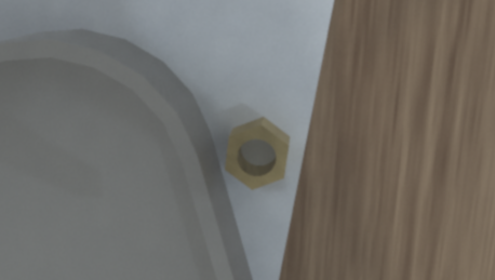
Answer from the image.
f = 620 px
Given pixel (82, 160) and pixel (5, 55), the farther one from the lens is pixel (82, 160).
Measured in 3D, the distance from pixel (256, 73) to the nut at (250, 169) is 26 mm.
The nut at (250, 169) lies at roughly 171 mm from the camera.
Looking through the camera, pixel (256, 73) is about 168 mm away.
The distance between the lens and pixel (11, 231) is 186 mm.
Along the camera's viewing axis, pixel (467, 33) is 161 mm out.
